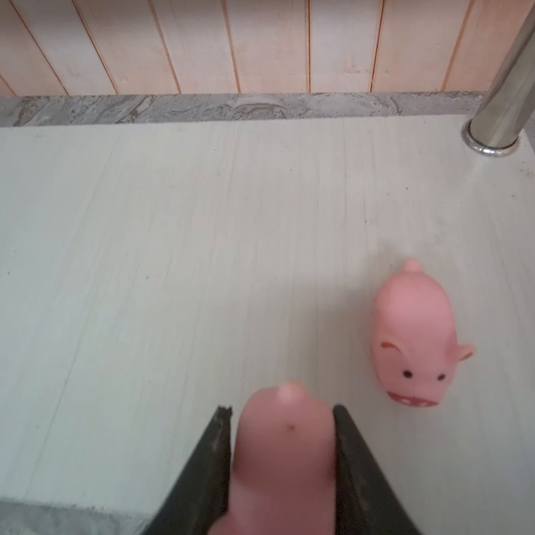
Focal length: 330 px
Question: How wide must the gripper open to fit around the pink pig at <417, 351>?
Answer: about 0.034 m

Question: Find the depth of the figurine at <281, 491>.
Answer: about 0.073 m

